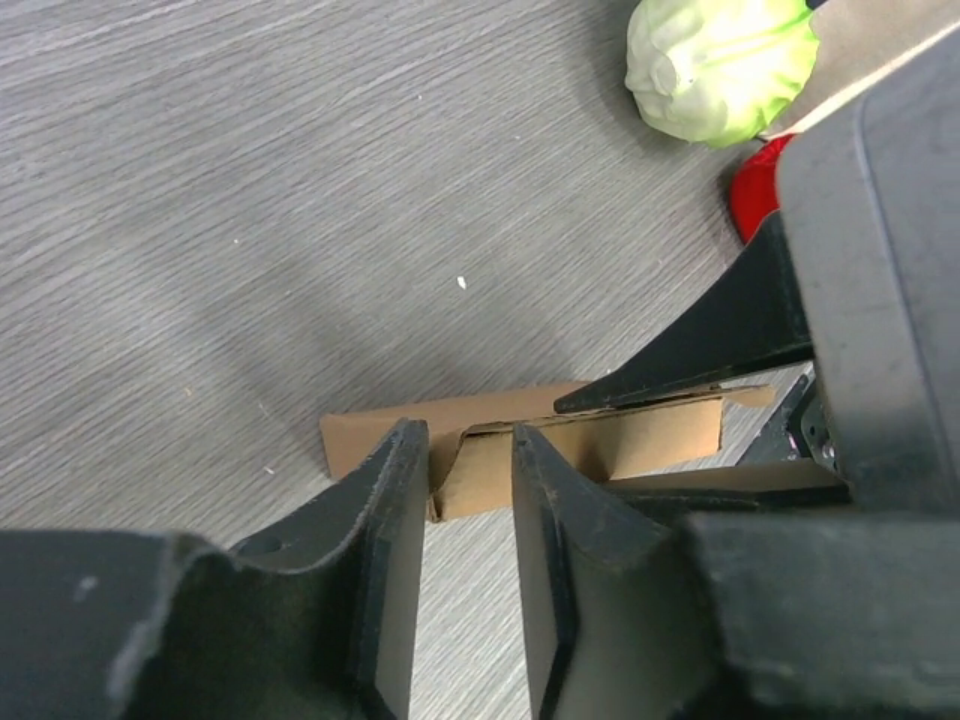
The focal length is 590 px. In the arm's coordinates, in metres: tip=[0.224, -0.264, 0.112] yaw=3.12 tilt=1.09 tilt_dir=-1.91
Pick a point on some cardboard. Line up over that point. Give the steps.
Cardboard: pixel (624, 443)
Going straight down, the gripper lands at: (451, 435)
Offset right in the picture: about 0.068 m
Offset up in the picture: about -0.002 m
Picture right, in the arm's axes = (cos(yaw), sin(yaw)) = (cos(3.12), sin(3.12)) = (-1.000, 0.022)
Picture up, in the arm's axes = (-sin(yaw), cos(yaw)) = (-0.022, -1.000)
Move = offset right * picture right + offset up * picture up = 0.068 * (-1.000, 0.022) + (-0.002) * (-0.022, -1.000) = (-0.068, 0.003) m
Target = tip + move = (0.224, -0.264) + (-0.068, 0.003) = (0.156, -0.261) m
Distance to move = sqrt((-0.068)^2 + 0.003^2) = 0.068 m
Already lined up (within 0.02 m)? 0.068 >= 0.02, so no
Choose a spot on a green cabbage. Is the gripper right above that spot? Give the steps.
Green cabbage: pixel (714, 66)
Going straight down, the gripper lands at: (451, 435)
Offset right in the picture: about 0.151 m
Offset up in the picture: about 0.173 m
Picture right, in the arm's axes = (cos(yaw), sin(yaw)) = (cos(3.12), sin(3.12)) = (-1.000, 0.022)
Picture up, in the arm's axes = (-sin(yaw), cos(yaw)) = (-0.022, -1.000)
Move = offset right * picture right + offset up * picture up = 0.151 * (-1.000, 0.022) + 0.173 * (-0.022, -1.000) = (-0.155, -0.170) m
Target = tip + move = (0.224, -0.264) + (-0.155, -0.170) = (0.069, -0.434) m
Distance to move = sqrt((-0.155)^2 + (-0.170)^2) = 0.230 m
Lined up (within 0.02 m)? 0.230 >= 0.02, so no
